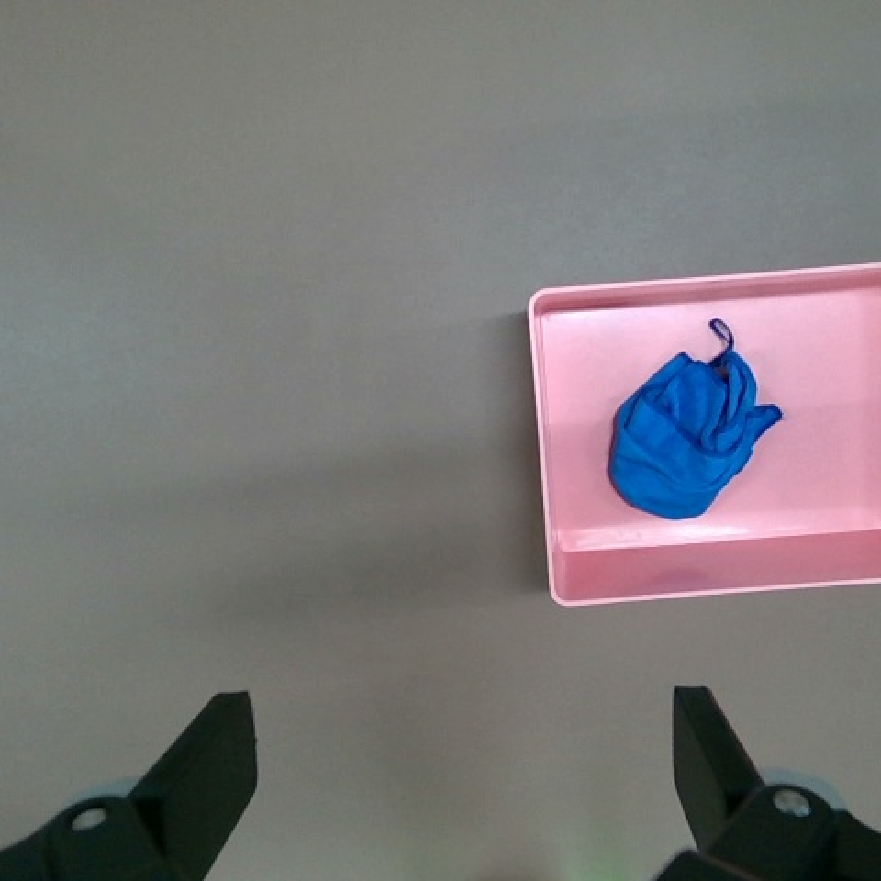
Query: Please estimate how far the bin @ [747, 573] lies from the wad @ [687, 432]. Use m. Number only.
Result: 0.126
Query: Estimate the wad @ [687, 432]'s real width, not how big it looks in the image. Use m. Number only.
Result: 0.153
